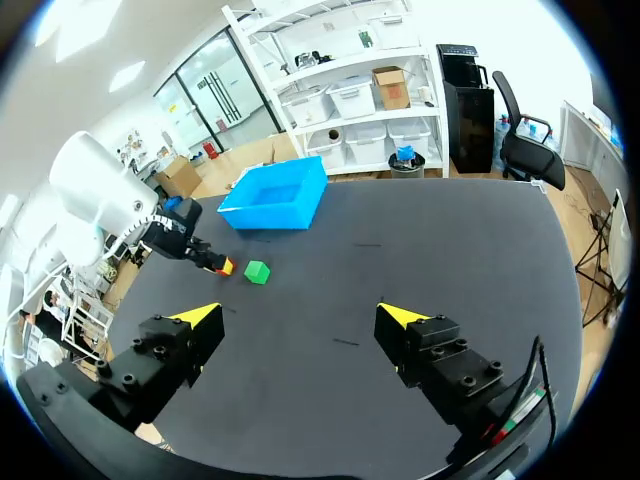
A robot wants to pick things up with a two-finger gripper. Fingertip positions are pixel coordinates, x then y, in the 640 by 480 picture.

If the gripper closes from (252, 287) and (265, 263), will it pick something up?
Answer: Yes

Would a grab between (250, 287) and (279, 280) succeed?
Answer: No

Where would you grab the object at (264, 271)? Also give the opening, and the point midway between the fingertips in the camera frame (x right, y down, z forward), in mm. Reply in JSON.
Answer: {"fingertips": [[252, 286], [267, 264]], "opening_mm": 50, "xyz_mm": [-88, 75, 373]}

